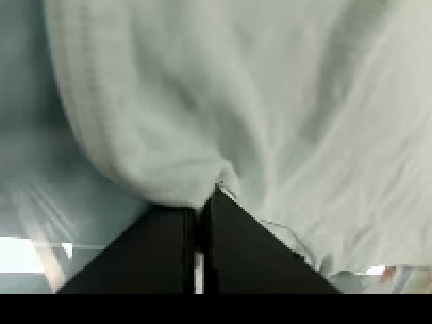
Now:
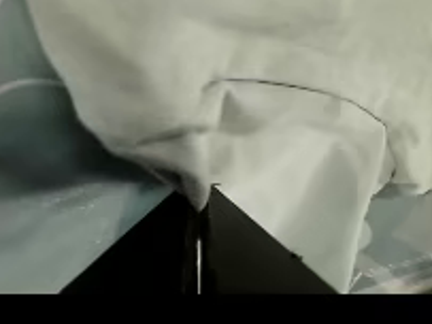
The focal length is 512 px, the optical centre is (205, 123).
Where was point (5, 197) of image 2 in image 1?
out of view
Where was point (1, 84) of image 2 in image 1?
out of view
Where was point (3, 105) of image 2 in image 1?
out of view
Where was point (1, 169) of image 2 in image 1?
out of view
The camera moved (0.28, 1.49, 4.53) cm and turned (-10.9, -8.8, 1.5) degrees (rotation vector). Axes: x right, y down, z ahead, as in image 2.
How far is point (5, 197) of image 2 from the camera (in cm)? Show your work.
Same point in image 1: out of view, so can't triangulate
Depth: about 13.4 cm
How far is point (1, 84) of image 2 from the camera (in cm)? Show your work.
Same point in image 1: out of view, so can't triangulate
Depth: about 11.6 cm
